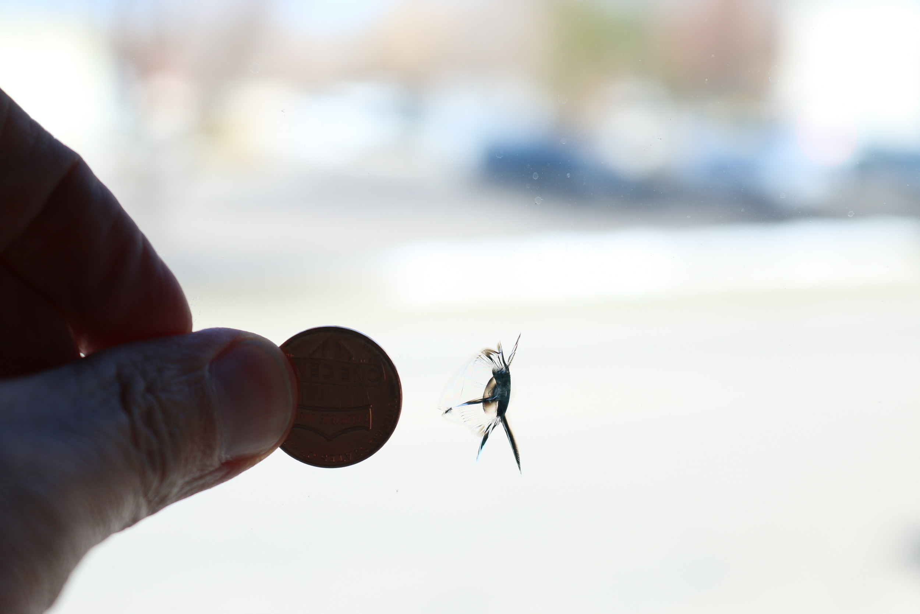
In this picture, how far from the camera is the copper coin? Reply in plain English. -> 127mm, roughly.
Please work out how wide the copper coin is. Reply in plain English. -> 19mm, roughly.
